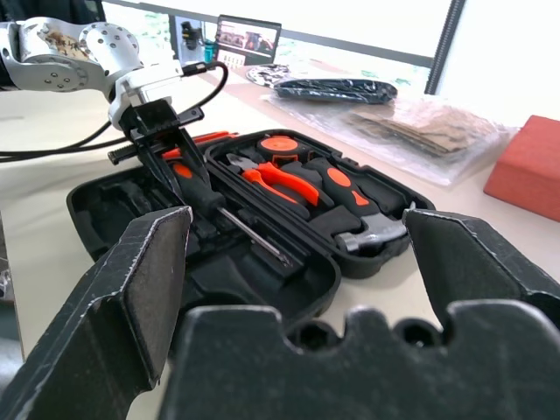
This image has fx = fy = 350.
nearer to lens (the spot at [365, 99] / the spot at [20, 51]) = spot at [20, 51]
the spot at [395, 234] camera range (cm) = 30.6
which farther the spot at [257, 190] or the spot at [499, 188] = spot at [499, 188]
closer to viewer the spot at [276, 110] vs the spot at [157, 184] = spot at [157, 184]
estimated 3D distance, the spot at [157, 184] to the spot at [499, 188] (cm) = 39.5
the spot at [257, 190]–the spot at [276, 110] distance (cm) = 31.3
